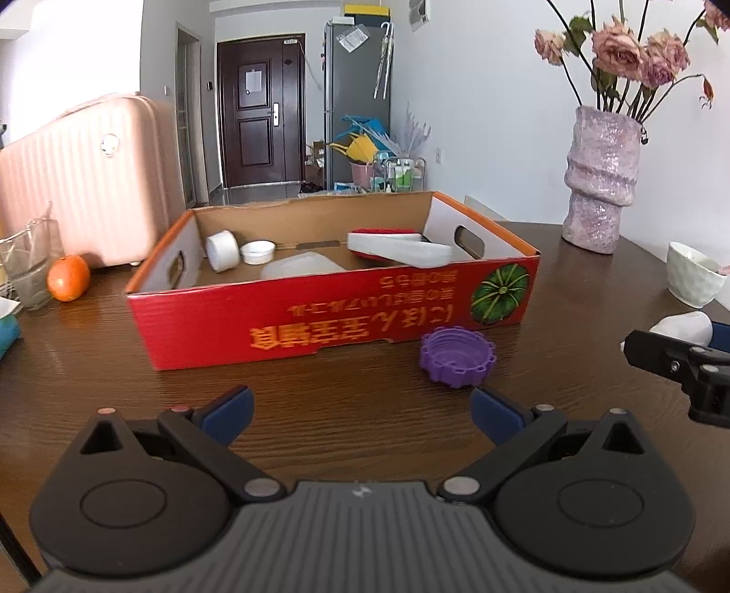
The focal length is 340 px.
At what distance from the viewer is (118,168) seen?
31.7 centimetres

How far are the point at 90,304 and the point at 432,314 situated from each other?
388 mm

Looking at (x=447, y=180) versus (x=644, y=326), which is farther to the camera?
(x=447, y=180)

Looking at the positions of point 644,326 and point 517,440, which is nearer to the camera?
point 517,440

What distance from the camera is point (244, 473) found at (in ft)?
0.207

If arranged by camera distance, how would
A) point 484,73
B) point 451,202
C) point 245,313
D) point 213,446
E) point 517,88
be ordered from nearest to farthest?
point 213,446 → point 245,313 → point 451,202 → point 517,88 → point 484,73

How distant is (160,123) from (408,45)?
229.0 centimetres

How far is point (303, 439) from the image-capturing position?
19.1 centimetres

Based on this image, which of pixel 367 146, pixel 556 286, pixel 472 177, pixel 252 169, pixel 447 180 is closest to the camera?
pixel 556 286

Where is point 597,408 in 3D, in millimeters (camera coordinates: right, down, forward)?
(173, 77, 201)

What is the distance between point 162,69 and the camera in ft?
6.684

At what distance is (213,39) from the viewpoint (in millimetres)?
3068

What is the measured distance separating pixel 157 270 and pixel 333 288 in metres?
0.157

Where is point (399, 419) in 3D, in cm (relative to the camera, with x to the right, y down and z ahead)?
(2.3, 7.2, 20.6)

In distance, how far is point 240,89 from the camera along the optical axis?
3.611 metres

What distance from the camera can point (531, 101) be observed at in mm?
865

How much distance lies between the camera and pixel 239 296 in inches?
8.33

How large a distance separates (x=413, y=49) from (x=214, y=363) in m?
2.420

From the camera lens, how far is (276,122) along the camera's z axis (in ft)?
12.935

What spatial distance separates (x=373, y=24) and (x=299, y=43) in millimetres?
1801

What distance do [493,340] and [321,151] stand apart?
3.812 m

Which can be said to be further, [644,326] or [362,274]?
[644,326]

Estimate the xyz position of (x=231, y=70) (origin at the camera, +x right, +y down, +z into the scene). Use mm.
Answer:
(-1722, -3040, 3444)
